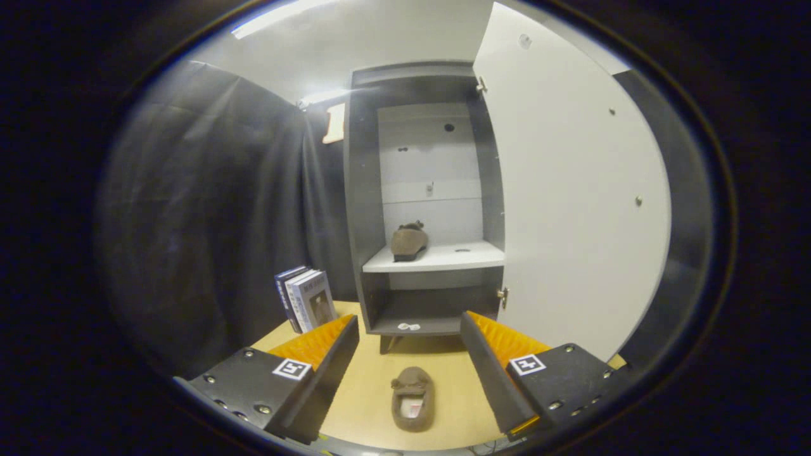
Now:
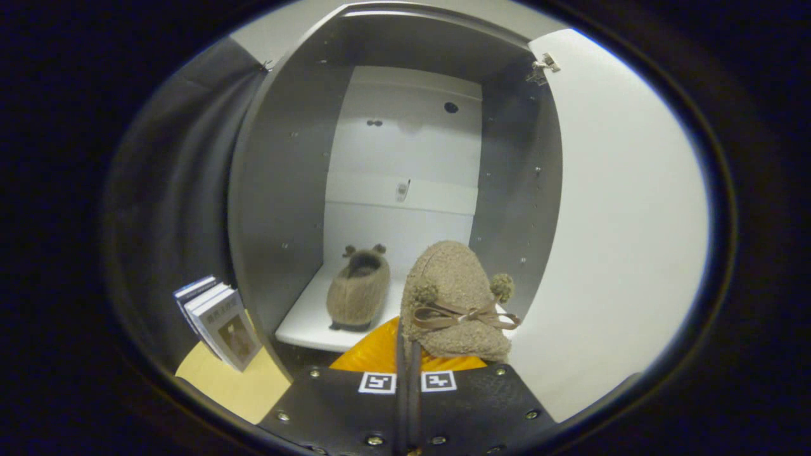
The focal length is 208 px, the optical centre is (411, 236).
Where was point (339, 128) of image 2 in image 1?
[381, 156]
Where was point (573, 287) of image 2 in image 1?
[514, 216]
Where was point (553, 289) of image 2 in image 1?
[510, 222]
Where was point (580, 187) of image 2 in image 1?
[505, 164]
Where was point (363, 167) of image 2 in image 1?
[403, 178]
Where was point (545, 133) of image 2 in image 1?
[492, 138]
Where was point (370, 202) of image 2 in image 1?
[412, 199]
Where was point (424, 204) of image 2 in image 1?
[446, 196]
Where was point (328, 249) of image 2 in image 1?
[389, 233]
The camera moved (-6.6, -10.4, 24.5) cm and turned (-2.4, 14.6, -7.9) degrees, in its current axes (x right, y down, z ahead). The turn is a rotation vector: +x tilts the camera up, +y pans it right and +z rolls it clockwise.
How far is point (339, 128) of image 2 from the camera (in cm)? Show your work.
Match in image 1: (381, 156)
Lens distortion: too large to triangulate
Estimated depth ≈ 40.6 cm
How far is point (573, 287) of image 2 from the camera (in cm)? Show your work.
Match in image 1: (514, 216)
Lens distortion: too large to triangulate
Estimated depth ≈ 16.8 cm
